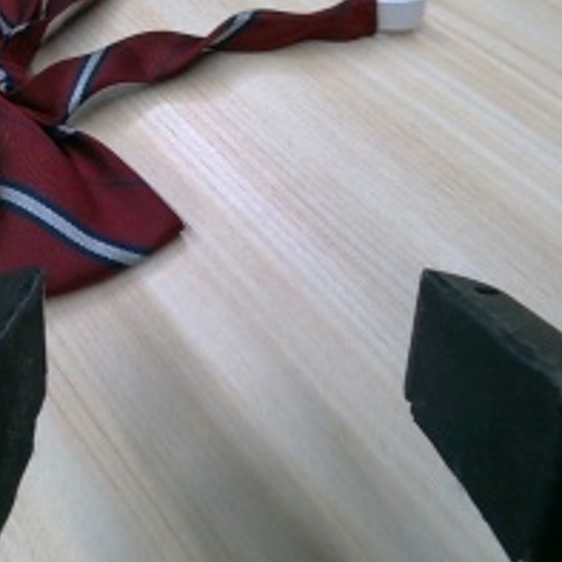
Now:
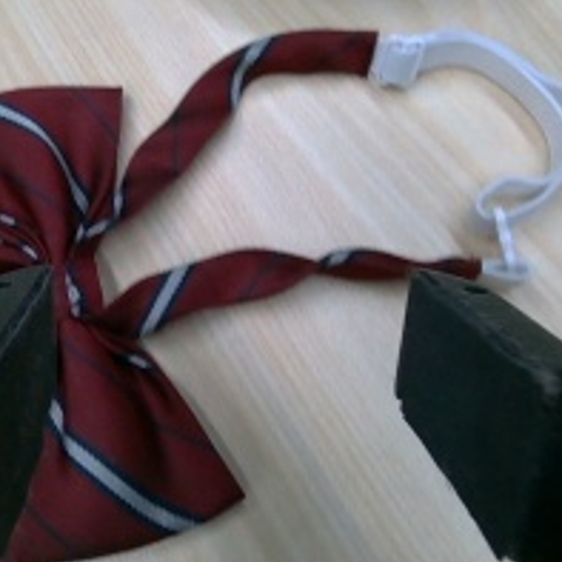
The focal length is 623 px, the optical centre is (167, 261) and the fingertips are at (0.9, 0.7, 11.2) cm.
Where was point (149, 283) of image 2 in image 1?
[71, 65]
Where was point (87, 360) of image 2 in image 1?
[17, 122]
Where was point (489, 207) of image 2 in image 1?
out of view
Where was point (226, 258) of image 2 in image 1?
[139, 38]
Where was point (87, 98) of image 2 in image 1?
out of view
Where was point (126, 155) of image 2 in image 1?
out of view
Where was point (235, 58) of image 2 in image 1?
out of view
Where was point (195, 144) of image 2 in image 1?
out of view
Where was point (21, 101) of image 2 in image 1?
out of view
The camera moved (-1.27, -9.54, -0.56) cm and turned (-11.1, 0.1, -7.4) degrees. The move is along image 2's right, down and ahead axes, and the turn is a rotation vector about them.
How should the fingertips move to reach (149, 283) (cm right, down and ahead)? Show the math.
In image 1: (71, 65)
Lens distortion: small
Without the rotation = (71, 65) rotated by (11.1, -0.1, 7.4) degrees = (98, -90)
Disparity in y = -90 − 283 = -373 px
Pixels from centre = -90 − 261 = -351 px
Depth = (focal length × move down − pixels from centre × move ahead) ÷ disparity = (623 × (-9.54) − (-351) × (-0.56)) ÷ (-373) = (-5943.42 − 196.56) ÷ (-373) = -6139.98 ÷ (-373) = 16.5 cm
Right of the camera = (x − centre x) × depth ÷ focal length = (149 − 167) × 16.5 ÷ 623 = -0.5 cm
Down from the camera = (y − centre y) × depth ÷ focal length = (283 − 261) × 16.5 ÷ 623 = 0.6 cm
Offset = (right, down, depth) − fingertips = (-0.5, 0.6, 16.5) − (0.9, 0.7, 11.2) = (-1.4, -0.1, 5.3) cm
Would closing now pinch that exact spot? no
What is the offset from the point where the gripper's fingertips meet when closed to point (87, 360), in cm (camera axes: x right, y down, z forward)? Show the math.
In image 1: (17, 122)
Lens distortion: small
Without the rotation = (17, 122) rotated by (11.1, -0.1, 7.4) degrees = (34, -32)
Disparity in y = -32 − 360 = -392 px
Pixels from centre = -32 − 261 = -293 px
Depth = (focal length × move down − pixels from centre × move ahead) ÷ disparity = (623 × (-9.54) − (-293) × (-0.56)) ÷ (-392) = (-5943.42 − 164.08) ÷ (-392) = -6107.5 ÷ (-392) = 15.6 cm
Right of the camera = (x − centre x) × depth ÷ focal length = (87 − 167) × 15.6 ÷ 623 = -2.0 cm
Down from the camera = (y − centre y) × depth ÷ focal length = (360 − 261) × 15.6 ÷ 623 = 2.5 cm
Offset = (right, down, depth) − fingertips = (-2.0, 2.5, 15.6) − (0.9, 0.7, 11.2) = (-2.9, 1.8, 4.4) cm
Would closing now pinch that exact spot? no
